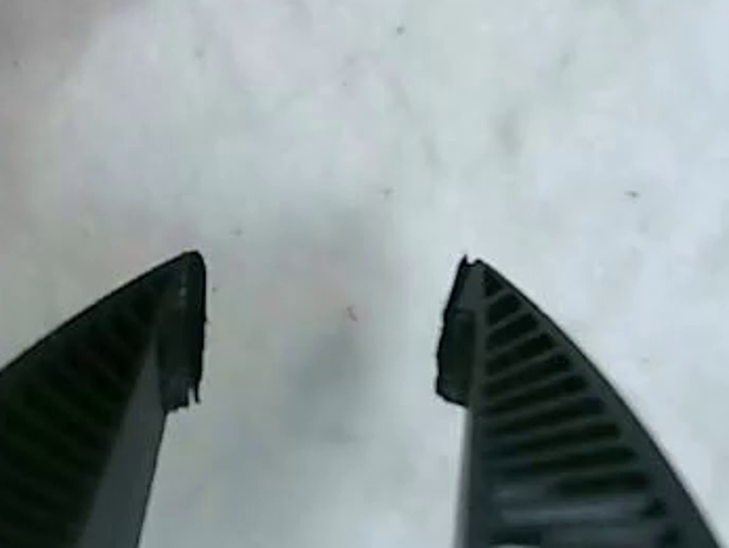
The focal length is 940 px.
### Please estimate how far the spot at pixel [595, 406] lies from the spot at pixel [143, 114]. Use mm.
87

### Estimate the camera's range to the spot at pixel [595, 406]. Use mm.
105

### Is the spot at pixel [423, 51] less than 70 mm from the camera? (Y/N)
N

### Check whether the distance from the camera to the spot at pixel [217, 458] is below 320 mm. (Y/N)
Y

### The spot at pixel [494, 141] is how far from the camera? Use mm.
157

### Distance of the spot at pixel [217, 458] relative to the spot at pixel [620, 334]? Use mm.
67

